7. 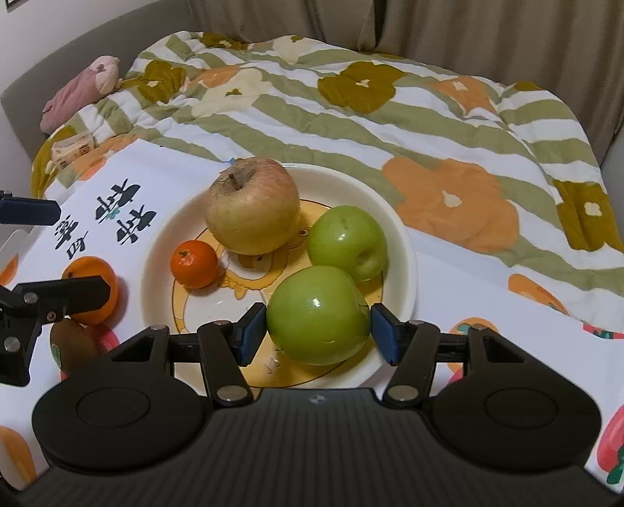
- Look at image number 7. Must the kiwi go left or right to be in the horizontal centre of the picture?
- Right.
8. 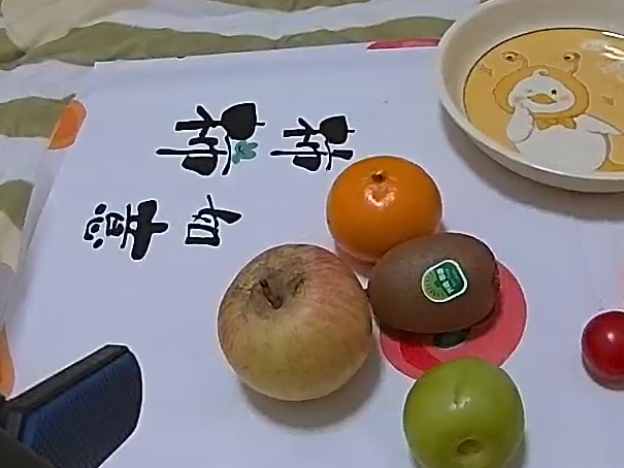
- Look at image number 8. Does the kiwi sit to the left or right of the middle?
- Right.
